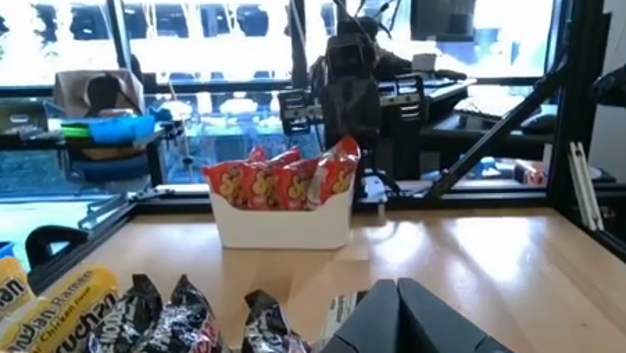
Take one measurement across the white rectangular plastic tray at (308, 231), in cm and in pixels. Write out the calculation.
Actual size: about 18.2 cm
Edges: (217, 224), (348, 217)
Size in pixels = sqrt((348 - 217)^2 + (224 - 217)^2) = 131 px
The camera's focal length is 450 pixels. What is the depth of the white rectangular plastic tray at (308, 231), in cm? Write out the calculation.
Depth = focal length * actual size / size in pixels = 450 * 18.2 / 131 = 62.5 cm
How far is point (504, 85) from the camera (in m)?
3.296
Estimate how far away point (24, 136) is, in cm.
191.1
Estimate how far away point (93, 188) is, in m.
3.168
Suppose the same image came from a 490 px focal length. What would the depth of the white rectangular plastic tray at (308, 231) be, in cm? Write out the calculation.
Depth = focal length * actual size / size in pixels = 490 * 18.2 / 131 = 68.1 cm
